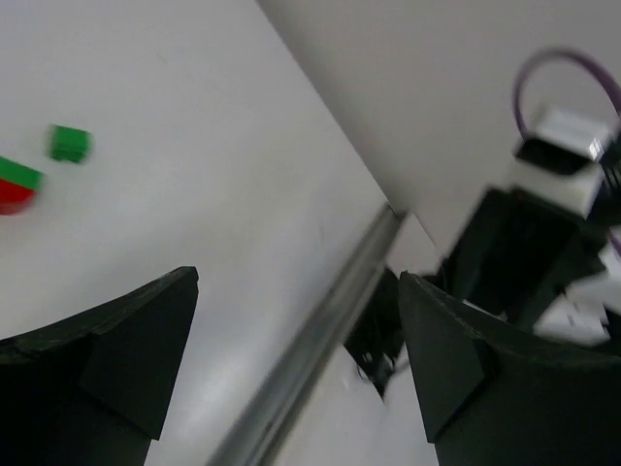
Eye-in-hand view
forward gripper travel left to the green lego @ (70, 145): 21.5 cm
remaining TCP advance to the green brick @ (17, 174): 16.2 cm
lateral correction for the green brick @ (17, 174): Left
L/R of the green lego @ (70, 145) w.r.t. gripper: Left
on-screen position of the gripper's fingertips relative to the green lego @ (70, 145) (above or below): Below
